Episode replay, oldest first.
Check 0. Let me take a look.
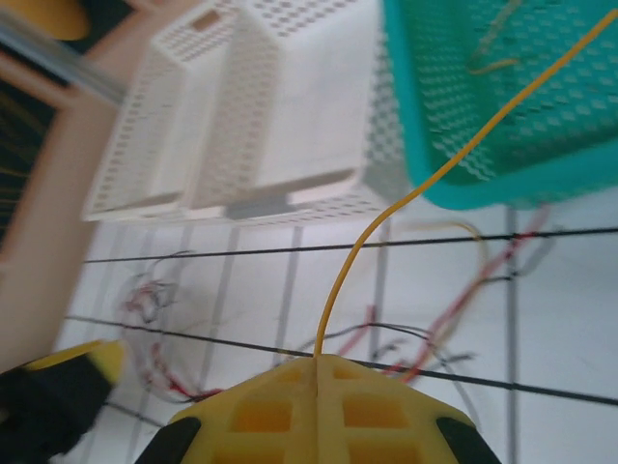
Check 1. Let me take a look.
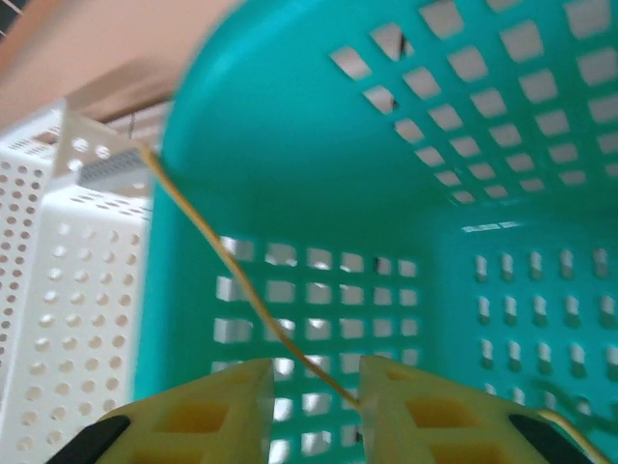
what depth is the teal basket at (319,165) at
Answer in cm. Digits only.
11.1

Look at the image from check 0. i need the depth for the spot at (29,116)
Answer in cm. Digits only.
71.7

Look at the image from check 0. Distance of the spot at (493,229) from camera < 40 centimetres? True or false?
true

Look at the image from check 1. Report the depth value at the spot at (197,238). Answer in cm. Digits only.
9.3

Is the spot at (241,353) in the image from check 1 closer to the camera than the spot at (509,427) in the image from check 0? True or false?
true

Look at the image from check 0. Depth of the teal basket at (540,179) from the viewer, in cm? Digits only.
16.9

